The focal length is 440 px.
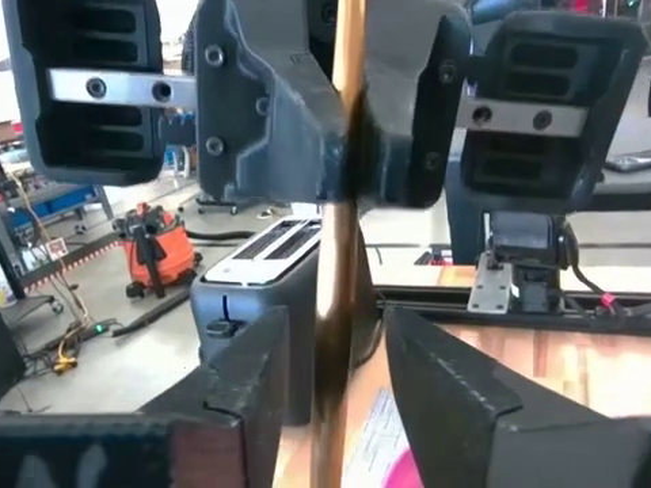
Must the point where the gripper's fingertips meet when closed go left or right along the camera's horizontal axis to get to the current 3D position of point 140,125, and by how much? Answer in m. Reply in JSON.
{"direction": "left", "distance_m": 0.067}

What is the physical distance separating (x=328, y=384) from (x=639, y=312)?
1.879 ft

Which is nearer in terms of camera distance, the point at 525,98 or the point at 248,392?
the point at 248,392

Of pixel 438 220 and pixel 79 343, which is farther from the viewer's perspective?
pixel 438 220

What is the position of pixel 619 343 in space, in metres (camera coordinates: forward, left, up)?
(0.533, -0.344, -0.117)

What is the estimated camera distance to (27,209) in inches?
123.22

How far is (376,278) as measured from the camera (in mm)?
772

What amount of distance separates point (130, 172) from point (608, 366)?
543 mm

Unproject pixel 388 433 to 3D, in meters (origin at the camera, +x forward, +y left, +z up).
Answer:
(0.457, -0.064, -0.196)

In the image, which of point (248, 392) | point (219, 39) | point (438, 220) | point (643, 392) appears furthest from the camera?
point (438, 220)

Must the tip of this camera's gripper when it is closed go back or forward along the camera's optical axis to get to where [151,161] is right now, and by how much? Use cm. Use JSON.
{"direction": "forward", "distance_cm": 3.7}

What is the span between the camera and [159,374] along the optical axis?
2237 mm

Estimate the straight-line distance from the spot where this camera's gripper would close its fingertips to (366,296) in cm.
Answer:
49.5

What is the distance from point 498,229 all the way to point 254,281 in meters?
0.311

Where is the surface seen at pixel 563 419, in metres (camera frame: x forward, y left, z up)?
(0.058, -0.031, -0.023)

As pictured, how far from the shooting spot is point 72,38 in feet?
0.432

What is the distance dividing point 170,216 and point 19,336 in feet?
4.415

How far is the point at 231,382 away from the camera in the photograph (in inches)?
2.59

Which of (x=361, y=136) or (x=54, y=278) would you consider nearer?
(x=361, y=136)

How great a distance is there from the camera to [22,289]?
3276 mm

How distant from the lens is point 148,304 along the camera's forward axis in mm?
3105

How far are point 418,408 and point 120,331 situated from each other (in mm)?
3041

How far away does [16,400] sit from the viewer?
7.271ft

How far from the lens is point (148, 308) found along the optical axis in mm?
3028

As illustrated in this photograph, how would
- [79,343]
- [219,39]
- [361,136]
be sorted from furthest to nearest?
[79,343] > [219,39] > [361,136]

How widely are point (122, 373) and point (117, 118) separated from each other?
2509mm

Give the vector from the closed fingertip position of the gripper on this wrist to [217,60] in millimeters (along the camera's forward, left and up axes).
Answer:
(16, 35, 73)
